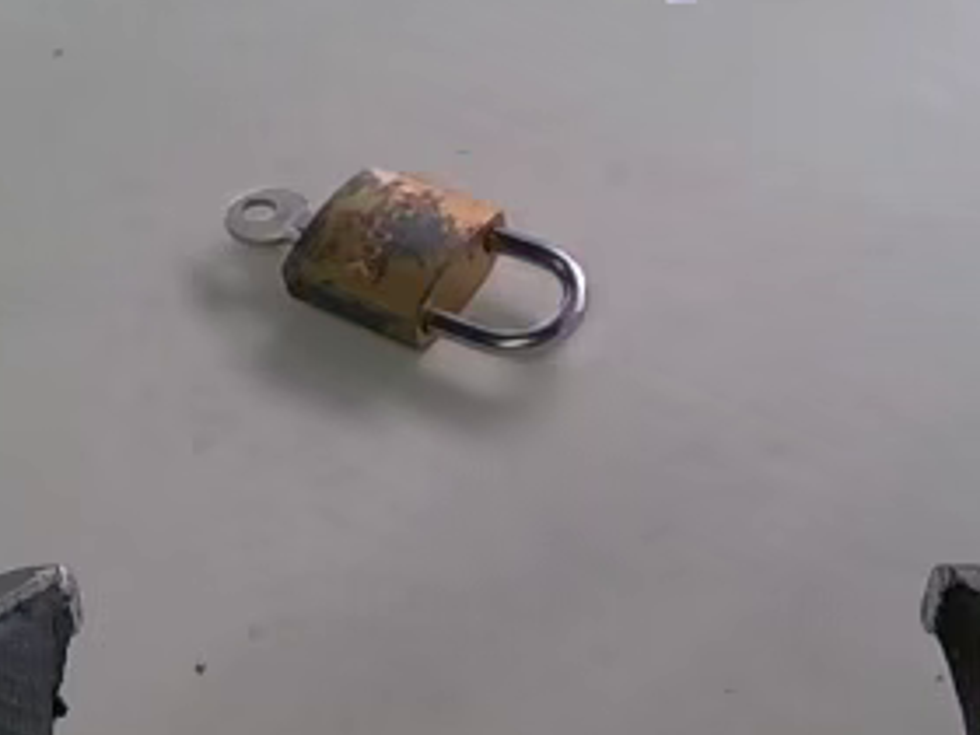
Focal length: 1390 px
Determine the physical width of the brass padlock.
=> Edge to edge, the brass padlock spans 25 mm.
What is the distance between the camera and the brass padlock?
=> The brass padlock lies at roughly 203 mm from the camera.
